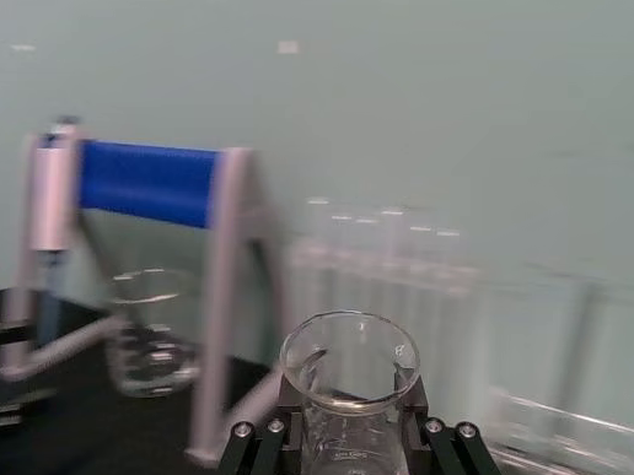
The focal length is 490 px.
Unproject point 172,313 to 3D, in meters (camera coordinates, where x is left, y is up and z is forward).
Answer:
(0.153, -0.081, 0.516)

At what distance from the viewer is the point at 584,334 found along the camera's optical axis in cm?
38.7

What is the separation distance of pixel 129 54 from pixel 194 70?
0.098 m

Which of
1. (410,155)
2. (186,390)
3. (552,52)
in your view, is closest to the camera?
(552,52)

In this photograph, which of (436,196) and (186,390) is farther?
(186,390)

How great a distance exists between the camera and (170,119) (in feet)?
1.805

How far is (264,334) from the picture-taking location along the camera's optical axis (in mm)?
569

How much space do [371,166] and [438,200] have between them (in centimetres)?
6.9

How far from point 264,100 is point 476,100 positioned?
20.7cm

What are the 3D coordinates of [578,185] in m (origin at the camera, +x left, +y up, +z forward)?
(-0.198, 0.039, 0.360)

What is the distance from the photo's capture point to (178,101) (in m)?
0.536

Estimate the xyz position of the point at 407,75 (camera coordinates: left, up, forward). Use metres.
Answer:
(-0.076, 0.136, 0.403)

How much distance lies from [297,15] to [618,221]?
0.320 meters

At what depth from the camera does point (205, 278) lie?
0.590 m

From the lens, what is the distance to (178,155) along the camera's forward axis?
1.438 ft

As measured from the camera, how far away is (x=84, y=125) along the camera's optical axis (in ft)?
2.052

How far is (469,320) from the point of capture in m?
0.434

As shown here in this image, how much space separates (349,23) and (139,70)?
268 millimetres

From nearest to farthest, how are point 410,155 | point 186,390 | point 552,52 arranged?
point 552,52 → point 410,155 → point 186,390

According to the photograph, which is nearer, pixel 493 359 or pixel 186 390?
pixel 493 359

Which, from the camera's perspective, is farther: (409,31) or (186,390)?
(186,390)

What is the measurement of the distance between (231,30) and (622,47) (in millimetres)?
340

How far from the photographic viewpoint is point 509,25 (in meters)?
0.354
